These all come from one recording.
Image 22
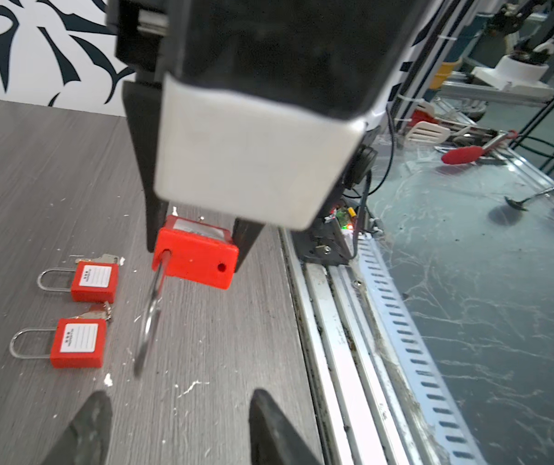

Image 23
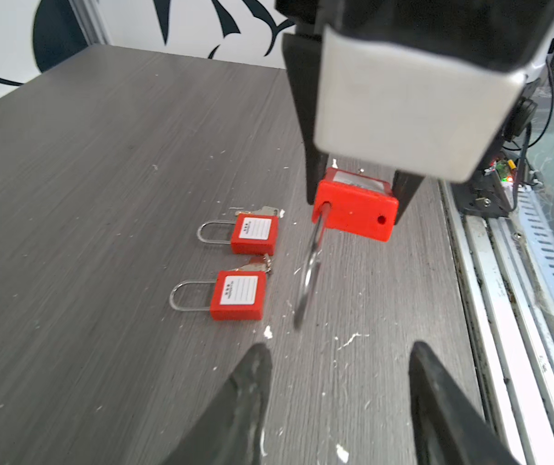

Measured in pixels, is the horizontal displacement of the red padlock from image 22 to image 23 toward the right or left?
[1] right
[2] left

1

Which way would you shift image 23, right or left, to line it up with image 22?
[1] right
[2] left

2

